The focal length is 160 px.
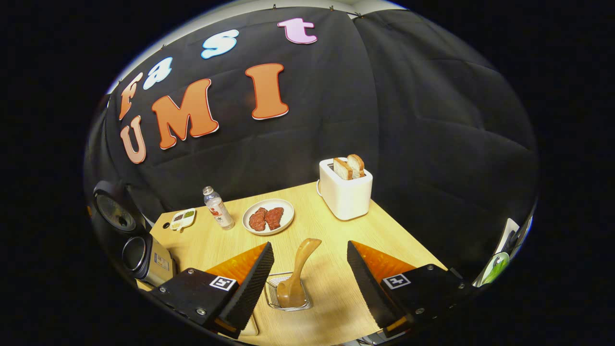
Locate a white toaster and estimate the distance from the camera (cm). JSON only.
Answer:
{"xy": [345, 192], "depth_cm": 42.3}

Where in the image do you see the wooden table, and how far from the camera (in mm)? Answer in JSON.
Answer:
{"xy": [331, 230], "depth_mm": 441}

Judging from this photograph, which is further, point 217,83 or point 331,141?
point 331,141

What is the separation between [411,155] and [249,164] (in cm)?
74.6

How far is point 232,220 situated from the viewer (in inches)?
20.37

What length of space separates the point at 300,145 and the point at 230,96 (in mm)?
406

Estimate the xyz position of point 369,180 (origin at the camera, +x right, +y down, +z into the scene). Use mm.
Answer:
(175, 13, 423)

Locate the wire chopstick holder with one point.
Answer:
(274, 292)

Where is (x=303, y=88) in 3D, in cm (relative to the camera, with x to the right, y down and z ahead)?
(-2.2, -43.5, 57.4)

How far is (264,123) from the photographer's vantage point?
0.606 metres

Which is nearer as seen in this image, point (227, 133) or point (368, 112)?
point (227, 133)

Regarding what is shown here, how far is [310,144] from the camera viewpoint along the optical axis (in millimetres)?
702

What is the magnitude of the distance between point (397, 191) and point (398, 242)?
44.8cm

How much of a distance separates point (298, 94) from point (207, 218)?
2.434 feet

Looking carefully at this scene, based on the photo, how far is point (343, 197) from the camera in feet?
1.413

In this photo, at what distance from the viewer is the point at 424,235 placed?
1.874 feet

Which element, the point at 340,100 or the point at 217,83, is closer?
the point at 217,83

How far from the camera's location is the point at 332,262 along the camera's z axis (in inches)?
12.97

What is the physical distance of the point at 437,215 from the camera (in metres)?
0.497

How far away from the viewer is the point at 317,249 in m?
0.381

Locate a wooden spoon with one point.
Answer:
(299, 263)

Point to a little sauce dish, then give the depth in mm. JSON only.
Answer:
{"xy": [182, 219], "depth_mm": 534}

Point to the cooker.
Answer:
[144, 259]
